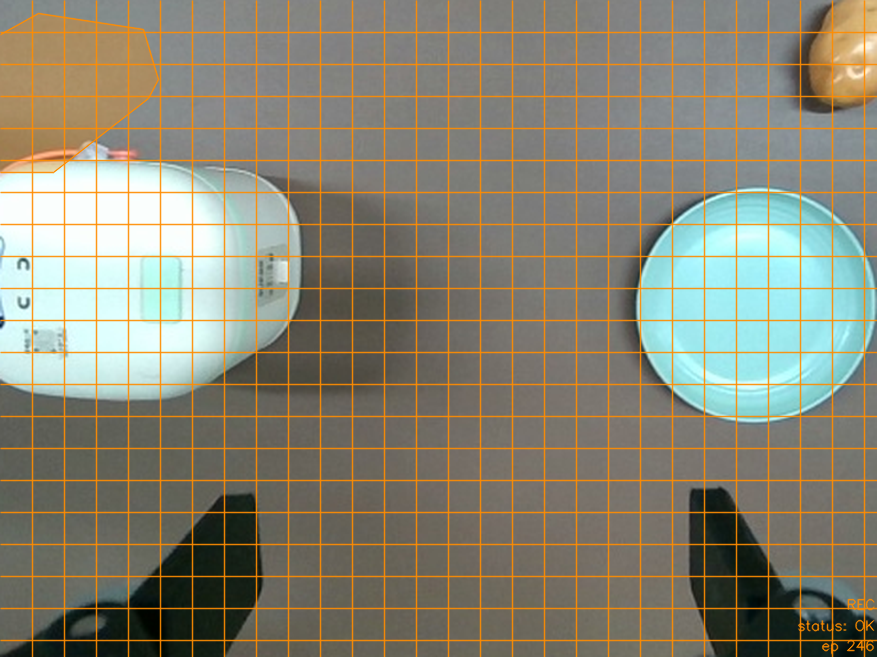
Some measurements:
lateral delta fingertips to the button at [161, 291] Left 229 millimeters.
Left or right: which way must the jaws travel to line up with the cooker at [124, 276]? Left.
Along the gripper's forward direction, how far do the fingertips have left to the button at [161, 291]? About 314 millimeters.
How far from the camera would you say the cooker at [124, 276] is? About 470 millimeters.
